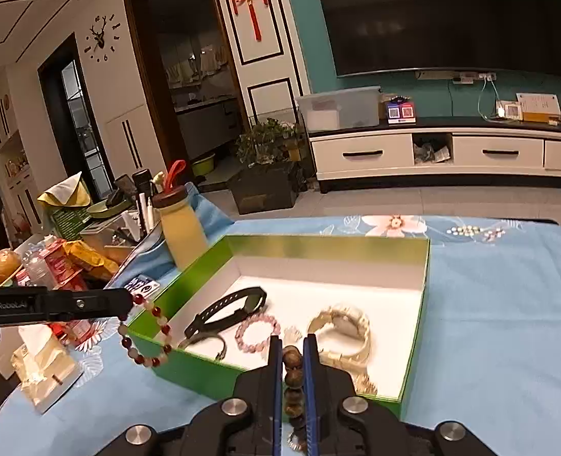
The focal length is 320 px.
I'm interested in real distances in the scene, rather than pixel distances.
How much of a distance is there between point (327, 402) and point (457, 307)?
29.6 cm

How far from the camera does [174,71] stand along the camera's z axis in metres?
3.74

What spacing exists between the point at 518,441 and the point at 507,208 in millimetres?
1571

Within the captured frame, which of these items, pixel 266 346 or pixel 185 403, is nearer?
pixel 185 403

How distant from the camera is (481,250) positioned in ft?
1.25

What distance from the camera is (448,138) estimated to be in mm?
1604

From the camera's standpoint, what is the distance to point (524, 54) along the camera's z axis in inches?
50.38

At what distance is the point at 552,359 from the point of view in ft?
0.64

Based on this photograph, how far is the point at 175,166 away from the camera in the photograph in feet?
1.67

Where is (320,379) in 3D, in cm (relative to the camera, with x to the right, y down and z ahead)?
(1.2, 4.5, 8.5)

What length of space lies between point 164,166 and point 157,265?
7.953 ft

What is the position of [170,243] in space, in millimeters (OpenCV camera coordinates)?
(-190, 24, 518)

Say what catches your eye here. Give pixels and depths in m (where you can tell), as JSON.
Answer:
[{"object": "brown bead bracelet", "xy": [292, 367]}, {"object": "box", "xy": [330, 242], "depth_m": 0.367}]

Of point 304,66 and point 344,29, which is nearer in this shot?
point 344,29

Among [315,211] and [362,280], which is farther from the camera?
[315,211]

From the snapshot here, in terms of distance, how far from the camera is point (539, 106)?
1399 millimetres

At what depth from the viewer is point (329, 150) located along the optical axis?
1.82 metres

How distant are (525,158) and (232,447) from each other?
6.575ft
